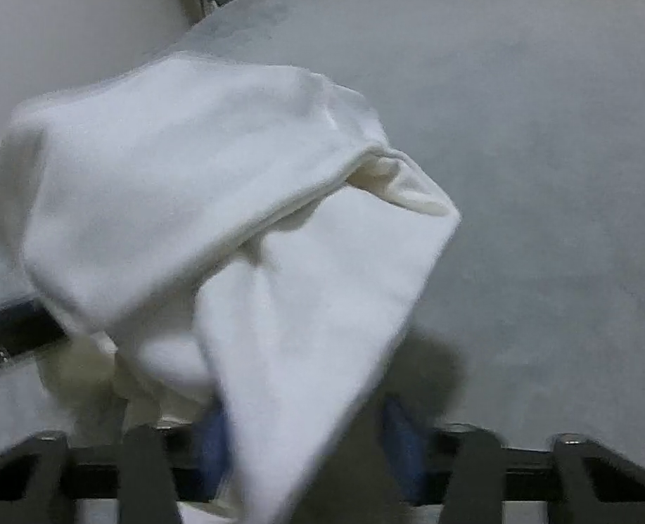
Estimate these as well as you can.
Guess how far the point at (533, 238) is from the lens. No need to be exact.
approximately 10 inches
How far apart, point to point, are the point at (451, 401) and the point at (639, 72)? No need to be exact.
approximately 16 inches
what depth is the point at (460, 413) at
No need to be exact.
approximately 7 inches
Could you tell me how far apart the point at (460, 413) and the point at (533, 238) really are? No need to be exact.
approximately 5 inches
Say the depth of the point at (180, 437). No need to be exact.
approximately 4 inches
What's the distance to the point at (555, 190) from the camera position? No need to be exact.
approximately 11 inches
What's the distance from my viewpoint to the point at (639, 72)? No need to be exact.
approximately 16 inches
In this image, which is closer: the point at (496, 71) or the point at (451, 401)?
the point at (451, 401)
